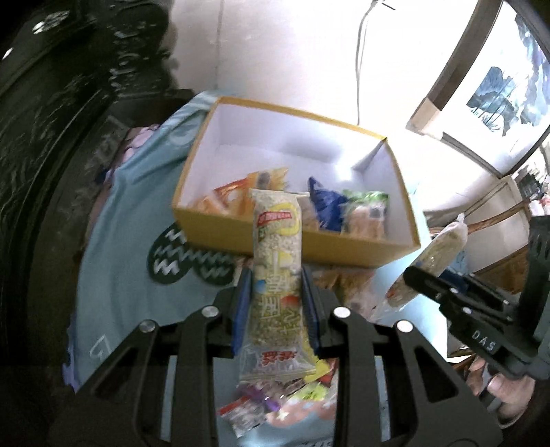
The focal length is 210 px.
Prompt: Which is at a greater distance from the camera, the spot at <237, 302> or the spot at <306, 257>?
A: the spot at <237, 302> B: the spot at <306, 257>
Response: B: the spot at <306, 257>

Prompt: Which is at a greater distance from the camera, the spot at <266, 206> or the spot at <158, 301>?
A: the spot at <158, 301> B: the spot at <266, 206>
Response: A: the spot at <158, 301>

Prompt: Which is at a greater distance from the camera, the spot at <326, 44> or the spot at <315, 309>?
A: the spot at <326, 44> B: the spot at <315, 309>
Response: A: the spot at <326, 44>

Prompt: From the spot at <237, 302>, how far is the spot at <158, 301>?
A: 0.242 m B: 0.164 m C: 0.111 m D: 0.357 m
Response: A: 0.242 m

Prompt: Camera distance of the spot at <414, 315>?
A: 0.197 m B: 0.318 m
Response: B: 0.318 m

